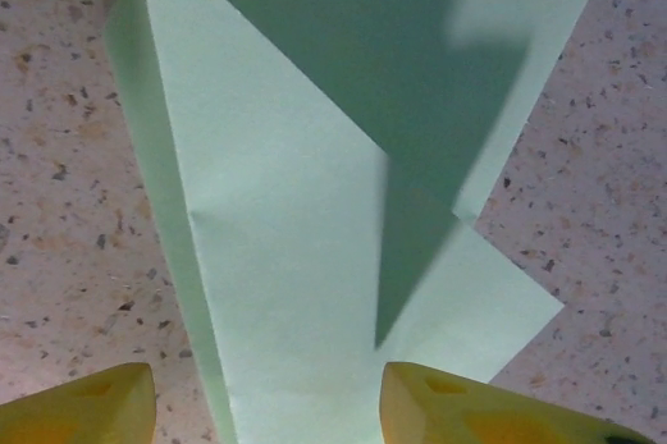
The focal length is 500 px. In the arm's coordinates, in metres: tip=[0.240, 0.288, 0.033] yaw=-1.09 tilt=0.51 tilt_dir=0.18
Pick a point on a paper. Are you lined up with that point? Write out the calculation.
Paper: at (410, 64)
Spot straight below the gripper: (256, 366)
Error right in the picture ≈ 0.038 m
Error up in the picture ≈ 0.068 m
Picture right, in the arm's axes = (cos(yaw), sin(yaw)) = (cos(-1.09), sin(-1.09)) = (0.462, -0.887)
Picture up, in the arm's axes = (-sin(yaw), cos(yaw)) = (0.887, 0.462)
Move = error right × picture right + error up × picture up = 0.038 × (0.462, -0.887) + 0.068 × (0.887, 0.462) = (0.078, -0.002) m
Target = tip + move = (0.240, 0.288) + (0.078, -0.002) = (0.318, 0.286) m
Length of the move = √(0.078² + (-0.002)²) = 0.078 m
Lined up (within 0.02 m)? 0.078 ≥ 0.02, so no
